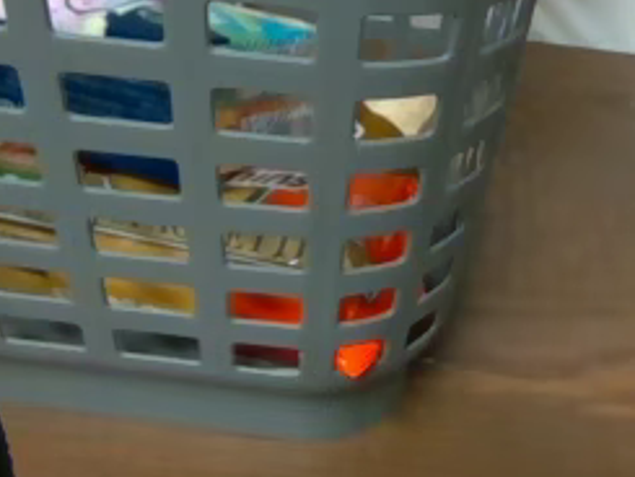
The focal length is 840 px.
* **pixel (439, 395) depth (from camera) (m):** 0.325
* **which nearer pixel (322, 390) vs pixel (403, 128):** pixel (403, 128)
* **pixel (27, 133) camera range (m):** 0.221
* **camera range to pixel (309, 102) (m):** 0.203
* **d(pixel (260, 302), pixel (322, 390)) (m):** 0.043
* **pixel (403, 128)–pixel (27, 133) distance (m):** 0.093
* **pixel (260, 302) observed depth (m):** 0.259
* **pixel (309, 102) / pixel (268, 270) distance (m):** 0.058
